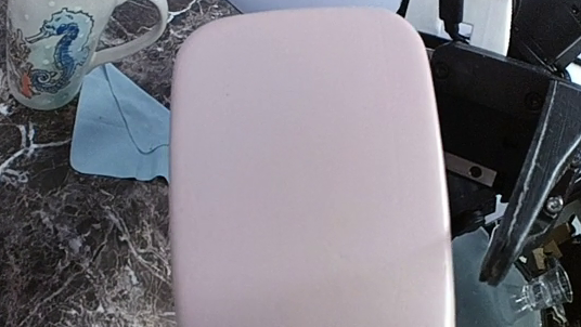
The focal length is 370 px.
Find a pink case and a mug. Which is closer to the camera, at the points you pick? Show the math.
Pink case: pixel (312, 236), depth ~ 8.5 cm
Mug: pixel (61, 14), depth ~ 18.8 cm
Depths: 8.5 < 18.8
Closer to the camera: pink case
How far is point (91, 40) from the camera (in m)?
0.232
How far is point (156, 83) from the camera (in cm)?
36.2
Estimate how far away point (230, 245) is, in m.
0.084
